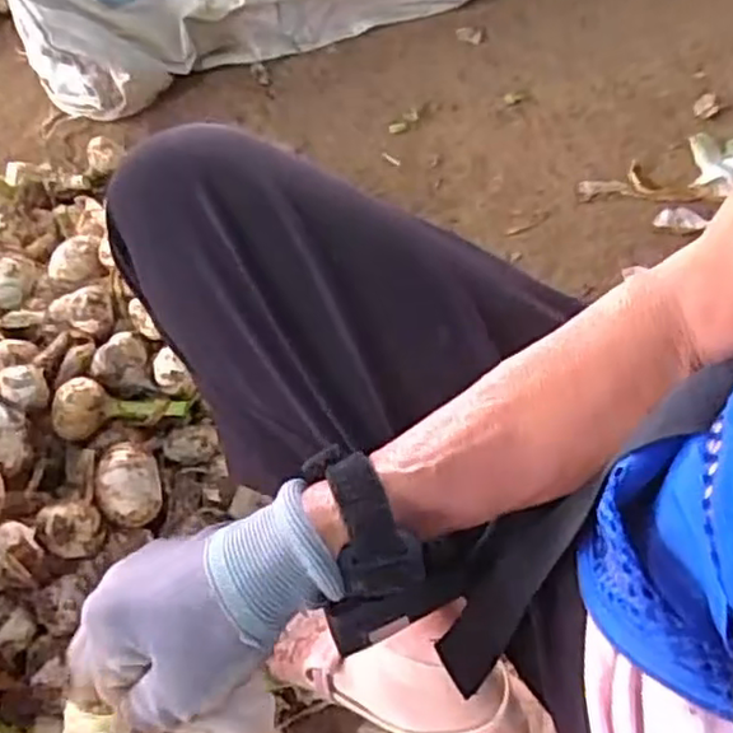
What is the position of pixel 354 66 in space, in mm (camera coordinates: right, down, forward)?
(-16, -394, 1037)

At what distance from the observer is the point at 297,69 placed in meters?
1.052

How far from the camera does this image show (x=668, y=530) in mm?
300

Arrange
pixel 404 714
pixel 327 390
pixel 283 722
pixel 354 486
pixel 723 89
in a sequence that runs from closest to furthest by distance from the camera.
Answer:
pixel 354 486 < pixel 327 390 < pixel 404 714 < pixel 283 722 < pixel 723 89

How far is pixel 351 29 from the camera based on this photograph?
3.550 ft

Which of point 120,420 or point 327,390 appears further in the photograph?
point 120,420

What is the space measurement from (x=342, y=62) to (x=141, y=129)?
276 millimetres

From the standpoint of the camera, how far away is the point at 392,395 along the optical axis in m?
0.407

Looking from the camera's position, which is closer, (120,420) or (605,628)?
(605,628)

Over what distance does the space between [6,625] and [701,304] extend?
1.729 ft

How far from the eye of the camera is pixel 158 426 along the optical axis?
2.223 feet

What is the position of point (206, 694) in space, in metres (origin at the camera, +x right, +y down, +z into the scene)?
(-0.063, 0.129, 0.327)

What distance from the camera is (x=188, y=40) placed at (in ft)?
3.252

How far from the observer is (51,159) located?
999 millimetres

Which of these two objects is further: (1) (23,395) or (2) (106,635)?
(1) (23,395)

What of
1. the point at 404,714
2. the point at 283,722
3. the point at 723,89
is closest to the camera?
the point at 404,714

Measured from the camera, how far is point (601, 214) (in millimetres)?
870

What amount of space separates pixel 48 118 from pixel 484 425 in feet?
2.880

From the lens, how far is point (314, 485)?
360mm

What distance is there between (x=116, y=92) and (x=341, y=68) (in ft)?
0.948

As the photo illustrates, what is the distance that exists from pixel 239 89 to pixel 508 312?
728mm

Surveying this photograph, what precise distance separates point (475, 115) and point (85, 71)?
46.8 cm

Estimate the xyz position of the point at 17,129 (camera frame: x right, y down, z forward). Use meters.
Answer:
(-0.449, -0.307, 1.028)
